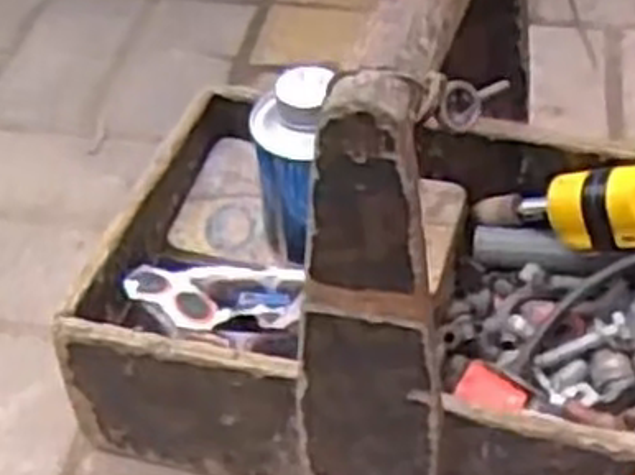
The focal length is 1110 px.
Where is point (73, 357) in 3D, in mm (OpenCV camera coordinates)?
(-126, 62, 583)

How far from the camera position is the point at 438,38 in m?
0.446

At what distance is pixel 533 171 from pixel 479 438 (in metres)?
0.209

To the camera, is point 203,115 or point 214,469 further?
point 203,115

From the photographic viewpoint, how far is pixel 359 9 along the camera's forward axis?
95.4cm

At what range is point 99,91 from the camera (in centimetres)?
88.2

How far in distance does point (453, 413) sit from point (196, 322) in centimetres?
15.8

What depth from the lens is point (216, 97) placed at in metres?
0.715

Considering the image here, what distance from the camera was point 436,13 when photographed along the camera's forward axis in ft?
1.480

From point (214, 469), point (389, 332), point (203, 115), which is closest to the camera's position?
point (389, 332)

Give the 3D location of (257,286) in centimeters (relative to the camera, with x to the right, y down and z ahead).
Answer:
(-3.4, 2.8, 63.9)

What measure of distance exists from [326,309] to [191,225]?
21.7 cm

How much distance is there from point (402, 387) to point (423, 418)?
22 millimetres

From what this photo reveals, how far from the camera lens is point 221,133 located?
28.31 inches

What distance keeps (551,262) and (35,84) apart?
45.1cm

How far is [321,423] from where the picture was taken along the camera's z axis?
54.5 cm

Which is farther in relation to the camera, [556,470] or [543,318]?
[543,318]

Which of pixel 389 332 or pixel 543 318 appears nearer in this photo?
pixel 389 332

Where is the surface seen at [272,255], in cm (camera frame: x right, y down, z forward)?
(-2.7, 1.1, 66.8)

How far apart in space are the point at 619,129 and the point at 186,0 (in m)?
0.390

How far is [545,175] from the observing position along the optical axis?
68.4cm

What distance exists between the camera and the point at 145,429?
0.608 meters

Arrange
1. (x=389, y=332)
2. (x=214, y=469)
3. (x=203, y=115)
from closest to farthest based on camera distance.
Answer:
1. (x=389, y=332)
2. (x=214, y=469)
3. (x=203, y=115)
